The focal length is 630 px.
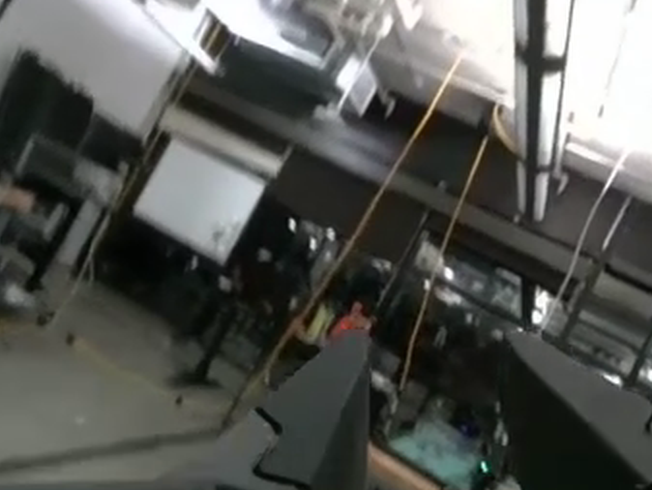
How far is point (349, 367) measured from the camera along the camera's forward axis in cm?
8.9

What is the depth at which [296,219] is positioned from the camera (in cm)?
555.7

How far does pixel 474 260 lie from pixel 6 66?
12.253ft

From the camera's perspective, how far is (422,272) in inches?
206.83

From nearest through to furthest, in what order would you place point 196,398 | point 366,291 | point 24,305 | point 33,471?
point 33,471, point 24,305, point 196,398, point 366,291

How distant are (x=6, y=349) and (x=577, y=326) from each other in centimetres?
408.9

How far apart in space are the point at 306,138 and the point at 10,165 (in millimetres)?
2559

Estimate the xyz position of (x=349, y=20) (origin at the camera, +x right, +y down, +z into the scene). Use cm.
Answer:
(17.2, -158.8, 444.6)

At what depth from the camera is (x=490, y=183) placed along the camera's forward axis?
5350 mm

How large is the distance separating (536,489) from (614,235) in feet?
18.35

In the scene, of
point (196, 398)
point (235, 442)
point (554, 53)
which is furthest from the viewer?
point (196, 398)

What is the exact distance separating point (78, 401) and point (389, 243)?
2856 millimetres

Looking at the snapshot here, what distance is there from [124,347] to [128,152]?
1481mm

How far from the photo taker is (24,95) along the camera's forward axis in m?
4.06

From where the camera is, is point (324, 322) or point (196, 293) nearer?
point (324, 322)

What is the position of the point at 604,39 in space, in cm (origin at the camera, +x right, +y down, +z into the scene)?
(154.7, -113.9, 335.8)

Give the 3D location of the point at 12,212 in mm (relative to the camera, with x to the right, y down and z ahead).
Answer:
(-1731, -182, 3620)

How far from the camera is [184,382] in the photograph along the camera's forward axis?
467.2 cm

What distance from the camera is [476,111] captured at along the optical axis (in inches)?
207.50

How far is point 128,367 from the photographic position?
4.35m

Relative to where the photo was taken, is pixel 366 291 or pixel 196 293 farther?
pixel 196 293

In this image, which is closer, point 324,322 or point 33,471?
point 33,471

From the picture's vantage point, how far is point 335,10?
439.0 centimetres
